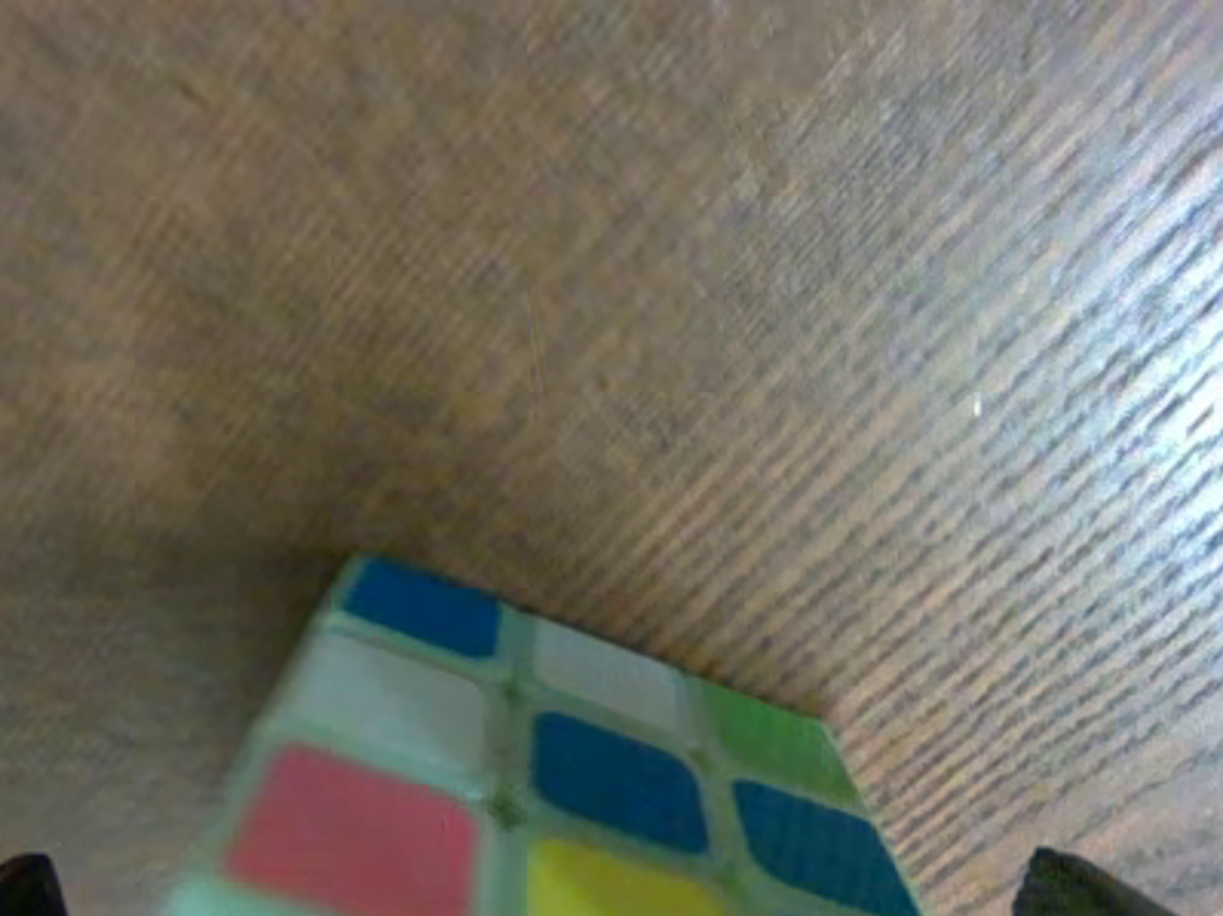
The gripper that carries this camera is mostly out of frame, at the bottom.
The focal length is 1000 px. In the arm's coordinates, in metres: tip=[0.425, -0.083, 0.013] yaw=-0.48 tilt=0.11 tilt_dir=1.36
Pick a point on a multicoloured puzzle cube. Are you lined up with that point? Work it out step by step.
Multicoloured puzzle cube: pixel (550, 893)
Spot straight below the gripper: (523, 783)
Offset right in the image ≈ 0.003 m
Offset up in the image ≈ 0.020 m (as if seen from straight overhead; perspective puts the point's pixel below the landing spot)
Image right, in the arm's axes = (cos(yaw), sin(yaw)) = (cos(-0.48), sin(-0.48)) = (0.887, -0.462)
Image up, in the arm's axes = (-sin(yaw), cos(yaw)) = (0.462, 0.887)
Move = offset right * image right + offset up * image up = 0.003 * (0.887, -0.462) + 0.020 * (0.462, 0.887) = (0.012, 0.016) m
Target = tip + move = (0.425, -0.083) + (0.012, 0.016) = (0.437, -0.067) m
Distance to move = sqrt(0.012^2 + 0.016^2) = 0.02000 m
Lined up (within 0.02 m)? 0.02000 >= 0.02, so no
